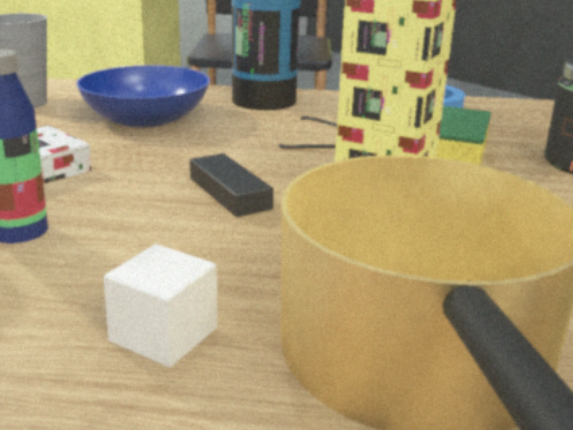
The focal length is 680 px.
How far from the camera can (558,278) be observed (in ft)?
1.097

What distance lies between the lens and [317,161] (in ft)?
2.372

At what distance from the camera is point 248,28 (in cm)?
84.4

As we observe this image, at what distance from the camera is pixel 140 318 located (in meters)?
0.400

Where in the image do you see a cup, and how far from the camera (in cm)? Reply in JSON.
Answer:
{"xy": [26, 47], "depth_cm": 82.4}

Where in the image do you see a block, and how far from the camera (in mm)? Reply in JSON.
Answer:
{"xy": [161, 303], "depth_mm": 386}

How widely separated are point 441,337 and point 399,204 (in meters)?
0.165

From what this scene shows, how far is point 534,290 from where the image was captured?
1.077 feet

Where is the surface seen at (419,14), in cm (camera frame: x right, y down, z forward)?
(9.9, -14.9, 50.5)

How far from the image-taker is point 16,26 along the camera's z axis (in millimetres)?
806

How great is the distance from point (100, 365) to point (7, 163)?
0.634 ft

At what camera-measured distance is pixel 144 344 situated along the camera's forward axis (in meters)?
0.407

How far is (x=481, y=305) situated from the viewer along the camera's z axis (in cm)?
29.5

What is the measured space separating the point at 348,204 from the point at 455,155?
27.5 centimetres

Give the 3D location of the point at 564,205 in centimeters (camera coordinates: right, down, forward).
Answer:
(16.2, -0.6, 40.7)
